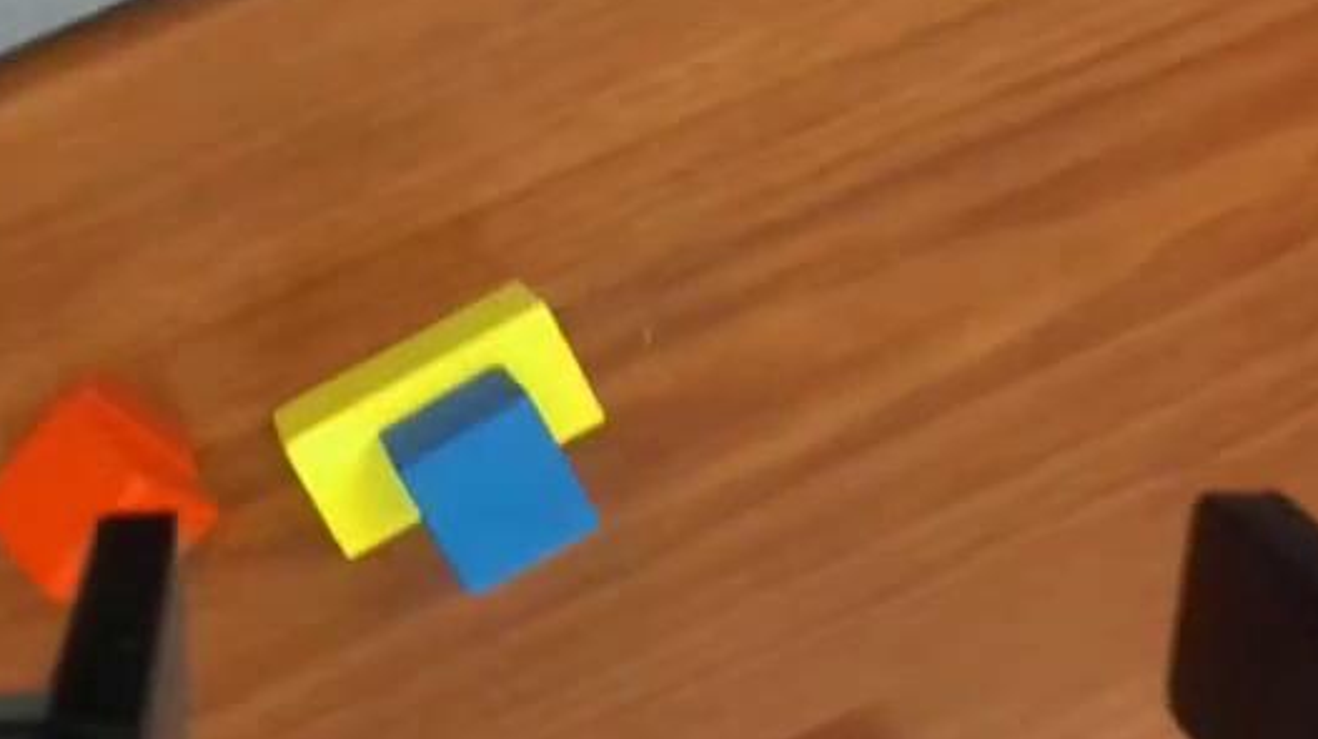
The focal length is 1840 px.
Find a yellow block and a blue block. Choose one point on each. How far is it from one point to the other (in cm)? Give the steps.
Yellow block: at (494, 334), depth ≈ 37.5 cm
Blue block: at (484, 472), depth ≈ 34.6 cm
Difference in the image plane ≈ 2.7 cm
Depth difference = 37.5 - 34.6 = 2.9 cm
Straight-line distance = √(difference in the image plane² + depth difference²) = √(2.7² + 2.9²) = 4.0 cm
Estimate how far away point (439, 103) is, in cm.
39.0
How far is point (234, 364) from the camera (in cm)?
39.8
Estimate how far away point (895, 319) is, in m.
0.41
